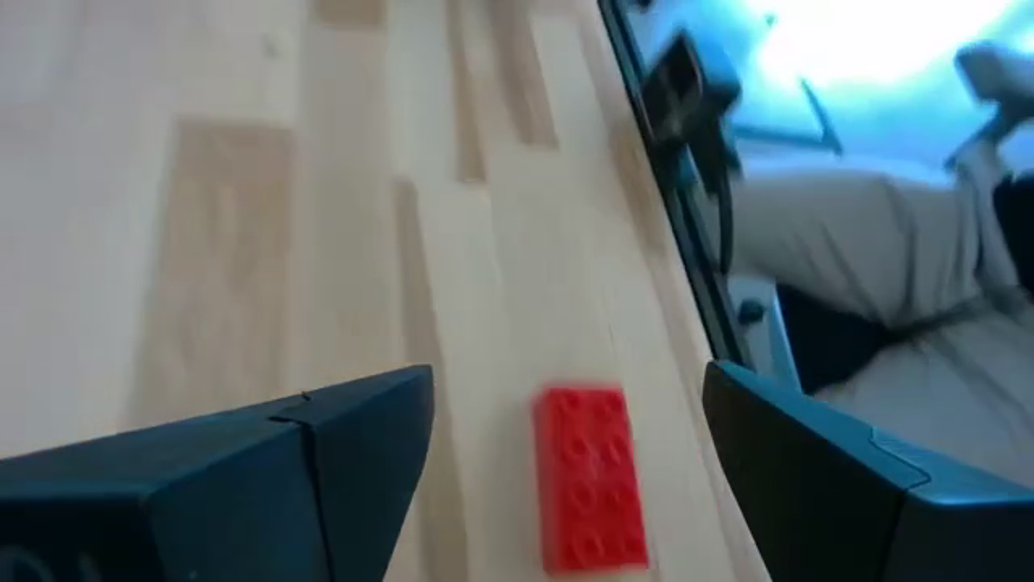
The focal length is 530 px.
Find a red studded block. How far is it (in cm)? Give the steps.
Location: (590, 511)
Endpoints: (538, 481), (634, 472)
Size in the image = sqrt((634 - 538)^2 + (481 - 472)^2) = 96 px
Physical size: about 3.5 cm
Distance from the camera = focal length * physical size / size in the image = 530 * 3.5 / 96 = 19.3 cm
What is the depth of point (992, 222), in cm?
63.6
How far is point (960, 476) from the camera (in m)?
0.060
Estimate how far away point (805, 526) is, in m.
0.074
